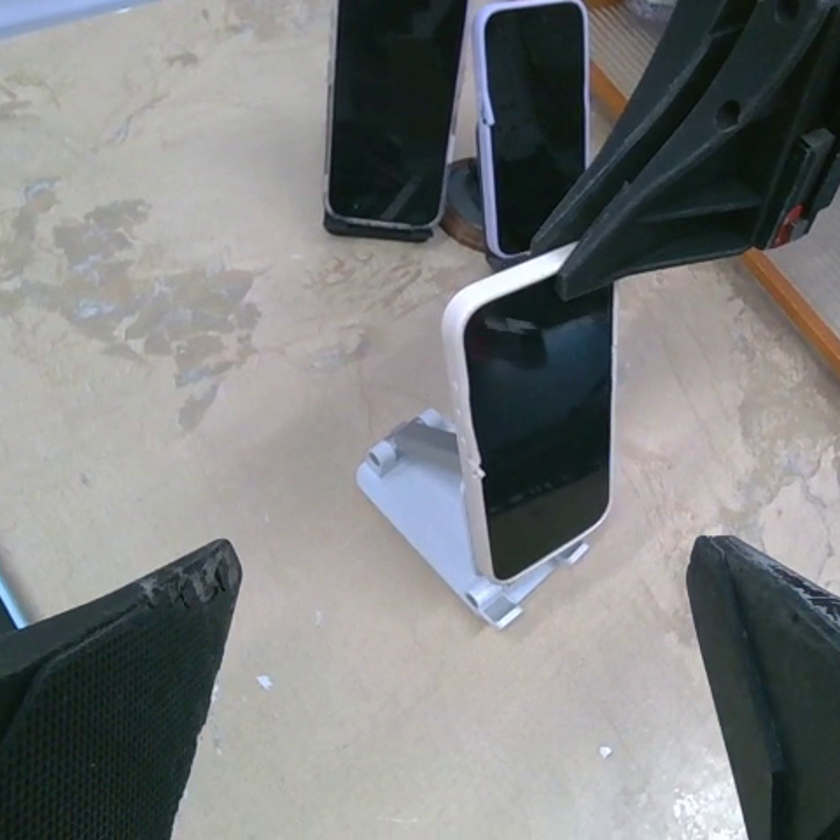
Q1. How far ahead of the fingertips is the silver metal phone stand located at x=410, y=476, measured along the gripper's pointing direction in inches?
A1. 6.9 inches

Q2. Tell me whether the silver metal phone stand is left or right of the end effector.
A2. left

